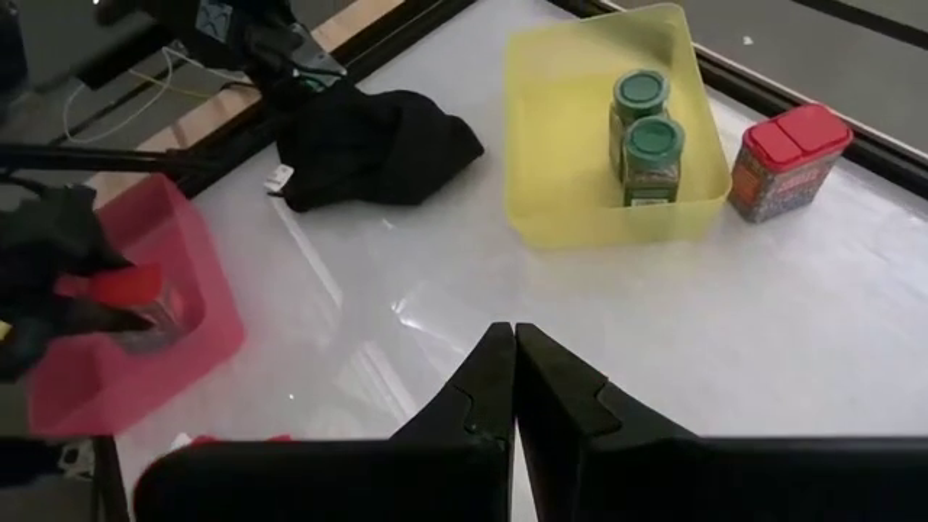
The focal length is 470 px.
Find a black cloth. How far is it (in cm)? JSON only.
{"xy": [374, 150], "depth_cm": 51.2}
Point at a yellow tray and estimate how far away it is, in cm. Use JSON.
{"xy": [569, 58], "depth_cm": 54.3}
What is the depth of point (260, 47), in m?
0.553
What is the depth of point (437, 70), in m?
0.630
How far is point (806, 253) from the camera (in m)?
0.395
